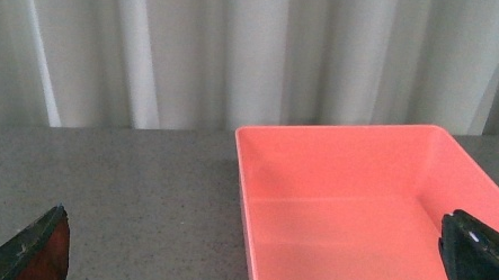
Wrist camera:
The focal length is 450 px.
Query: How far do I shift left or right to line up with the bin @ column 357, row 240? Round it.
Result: 6 inches right, more or less.
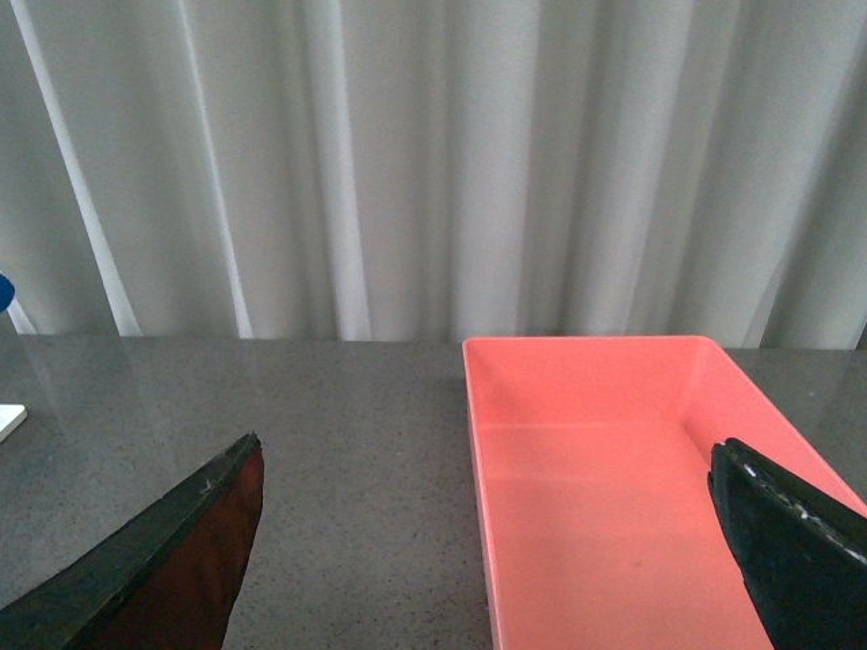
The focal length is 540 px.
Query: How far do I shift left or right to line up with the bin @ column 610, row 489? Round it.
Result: 6 inches right, more or less.
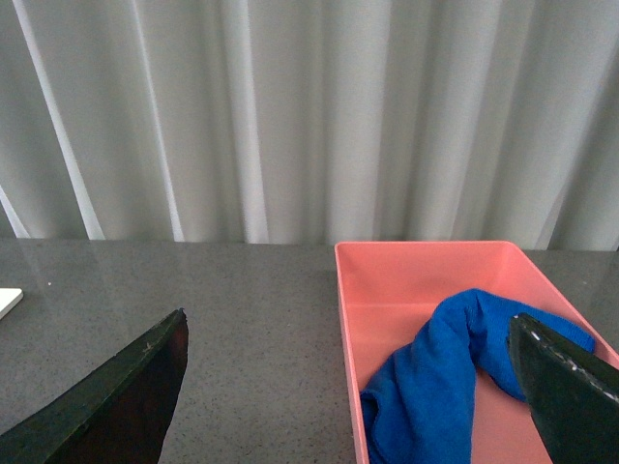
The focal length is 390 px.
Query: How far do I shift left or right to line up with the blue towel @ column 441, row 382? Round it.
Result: 4 inches right, more or less.
